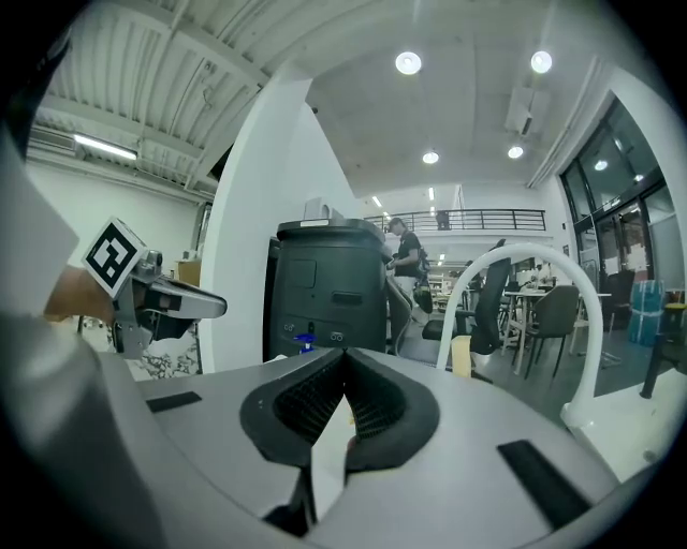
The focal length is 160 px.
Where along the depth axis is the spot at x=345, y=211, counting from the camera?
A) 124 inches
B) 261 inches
A)
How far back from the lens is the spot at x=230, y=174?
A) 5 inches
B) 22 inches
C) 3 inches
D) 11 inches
B)
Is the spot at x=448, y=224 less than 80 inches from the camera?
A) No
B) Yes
A)
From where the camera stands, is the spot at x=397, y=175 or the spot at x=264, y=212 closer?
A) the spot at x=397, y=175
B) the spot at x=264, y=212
B)
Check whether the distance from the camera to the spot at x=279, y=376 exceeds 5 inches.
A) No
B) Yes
A)
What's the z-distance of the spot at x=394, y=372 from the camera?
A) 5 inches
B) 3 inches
B)
